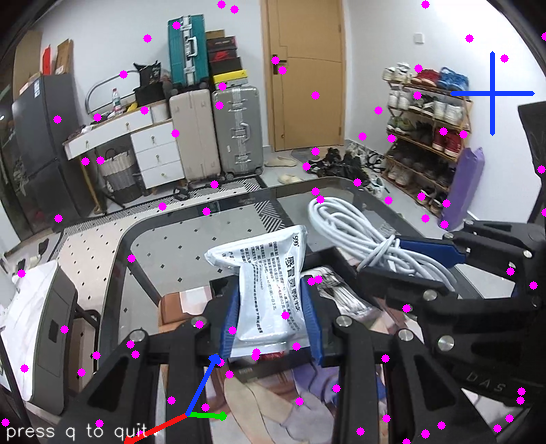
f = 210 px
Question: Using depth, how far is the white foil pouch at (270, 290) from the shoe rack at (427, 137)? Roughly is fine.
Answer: 62 inches

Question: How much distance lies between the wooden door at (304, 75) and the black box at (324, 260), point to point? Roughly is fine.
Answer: 84 inches

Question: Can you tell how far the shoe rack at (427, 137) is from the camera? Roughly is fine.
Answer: 42 inches

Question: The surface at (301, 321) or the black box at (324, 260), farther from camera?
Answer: the black box at (324, 260)

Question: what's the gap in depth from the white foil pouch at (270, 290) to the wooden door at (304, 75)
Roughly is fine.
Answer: 62 inches

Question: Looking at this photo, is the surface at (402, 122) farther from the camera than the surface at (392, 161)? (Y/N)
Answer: N

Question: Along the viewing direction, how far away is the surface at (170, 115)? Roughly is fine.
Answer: 49 inches

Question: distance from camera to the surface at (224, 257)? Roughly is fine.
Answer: 5 inches

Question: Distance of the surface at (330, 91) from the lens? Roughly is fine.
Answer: 74 inches

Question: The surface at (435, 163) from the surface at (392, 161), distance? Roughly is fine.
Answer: 15 inches

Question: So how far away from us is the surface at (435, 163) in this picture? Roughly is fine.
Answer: 44 inches

